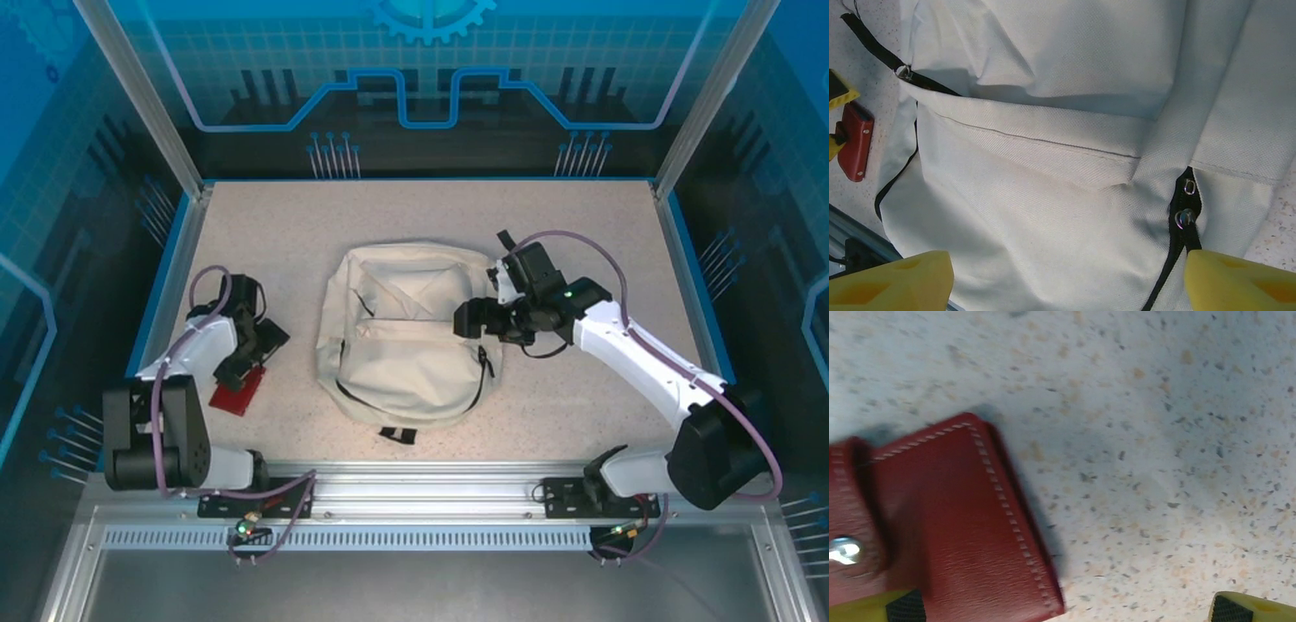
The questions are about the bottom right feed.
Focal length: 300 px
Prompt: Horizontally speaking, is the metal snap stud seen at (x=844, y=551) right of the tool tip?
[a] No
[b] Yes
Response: a

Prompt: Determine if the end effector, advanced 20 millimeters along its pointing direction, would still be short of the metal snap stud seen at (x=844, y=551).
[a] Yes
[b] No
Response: b

